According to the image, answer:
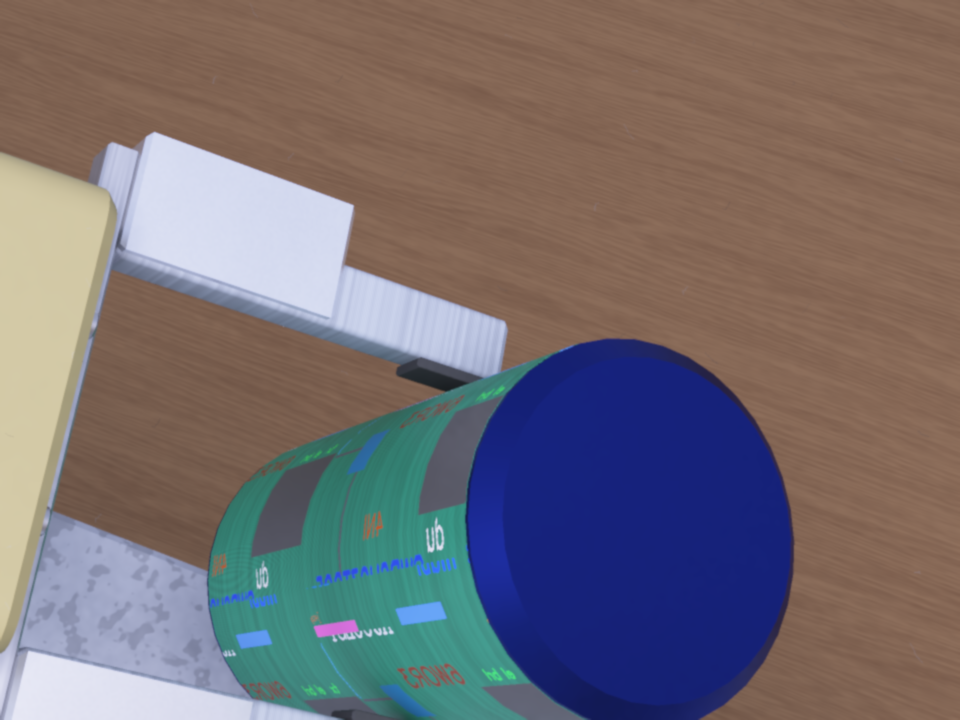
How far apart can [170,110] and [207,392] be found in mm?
257

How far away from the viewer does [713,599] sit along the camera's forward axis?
0.305 metres

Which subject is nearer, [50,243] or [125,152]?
[50,243]

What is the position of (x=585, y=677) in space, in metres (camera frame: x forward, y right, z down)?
(0.289, 0.017, 0.051)

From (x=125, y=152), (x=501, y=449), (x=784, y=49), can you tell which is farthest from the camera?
(x=784, y=49)

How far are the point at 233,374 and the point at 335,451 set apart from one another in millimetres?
1012

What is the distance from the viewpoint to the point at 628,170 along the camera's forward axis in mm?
1428

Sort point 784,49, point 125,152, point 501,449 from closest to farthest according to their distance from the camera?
1. point 501,449
2. point 125,152
3. point 784,49

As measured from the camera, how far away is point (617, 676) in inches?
11.51

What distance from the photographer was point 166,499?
131.1 cm

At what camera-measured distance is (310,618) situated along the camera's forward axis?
34.2cm

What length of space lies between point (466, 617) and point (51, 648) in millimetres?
184

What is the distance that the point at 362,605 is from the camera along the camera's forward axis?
1.059 feet

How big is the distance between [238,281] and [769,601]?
111 mm

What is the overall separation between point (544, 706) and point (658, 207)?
113.7 centimetres

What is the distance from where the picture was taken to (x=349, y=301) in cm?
34.5

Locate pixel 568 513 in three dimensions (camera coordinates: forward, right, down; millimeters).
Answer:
(294, 14, 25)

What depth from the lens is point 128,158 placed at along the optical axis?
0.329 meters

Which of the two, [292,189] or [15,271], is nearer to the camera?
[15,271]

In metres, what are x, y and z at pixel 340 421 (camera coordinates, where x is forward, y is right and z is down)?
(1.336, -0.103, 0.045)

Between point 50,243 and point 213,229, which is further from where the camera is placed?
point 213,229

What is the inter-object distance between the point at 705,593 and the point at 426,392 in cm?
104.4

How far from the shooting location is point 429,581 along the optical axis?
301mm
